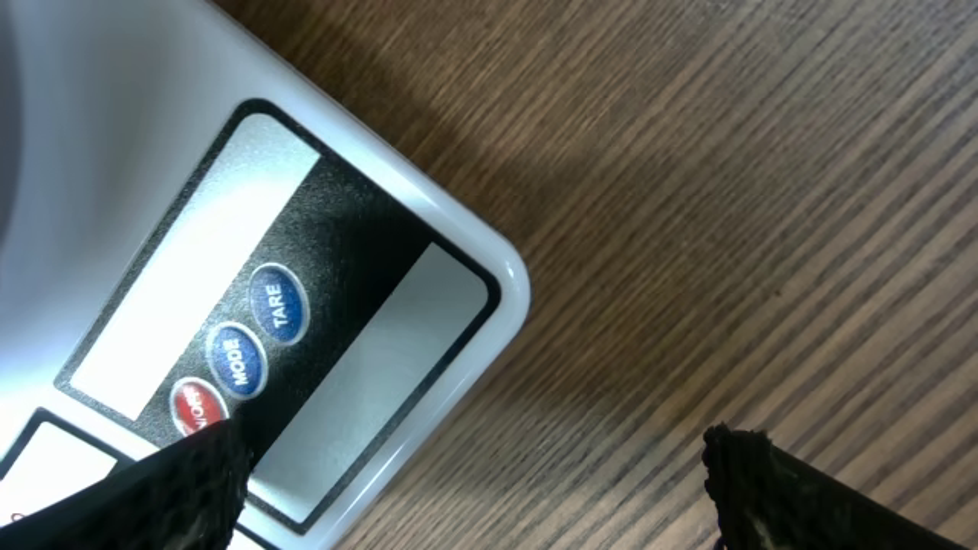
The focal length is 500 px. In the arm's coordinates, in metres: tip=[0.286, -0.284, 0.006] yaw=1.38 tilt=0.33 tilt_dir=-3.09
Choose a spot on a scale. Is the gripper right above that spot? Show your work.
Scale: at (249, 272)
Where the gripper would land: (492, 415)
Gap right in the picture ≈ -0.042 m
Gap up in the picture ≈ 0.035 m
Picture right, in the arm's axes = (cos(yaw), sin(yaw)) = (cos(1.38), sin(1.38)) = (0.190, 0.982)
Picture up, in the arm's axes = (-sin(yaw), cos(yaw)) = (-0.982, 0.190)
Move = gap right × picture right + gap up × picture up = -0.042 × (0.190, 0.982) + 0.035 × (-0.982, 0.190) = (-0.042, -0.035) m
Target = tip + move = (0.286, -0.284) + (-0.042, -0.035) = (0.244, -0.319) m
Distance to move = √((-0.042)² + (-0.035)²) = 0.055 m
Lined up (within 0.02 m)? 0.055 ≥ 0.02, so no
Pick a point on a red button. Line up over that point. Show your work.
Red button: at (199, 407)
Where the gripper would land: (492, 415)
Gap right in the picture ≈ -0.055 m
Gap up in the picture ≈ 0.008 m
Picture right, in the arm's axes = (cos(yaw), sin(yaw)) = (cos(1.38), sin(1.38)) = (0.190, 0.982)
Picture up, in the arm's axes = (-sin(yaw), cos(yaw)) = (-0.982, 0.190)
Move = gap right × picture right + gap up × picture up = -0.055 × (0.190, 0.982) + 0.008 × (-0.982, 0.190) = (-0.018, -0.052) m
Target = tip + move = (0.286, -0.284) + (-0.018, -0.052) = (0.268, -0.336) m
Distance to move = √((-0.018)² + (-0.052)²) = 0.055 m
Lined up before the move (within 0.02 m)? 0.055 ≥ 0.02, so no
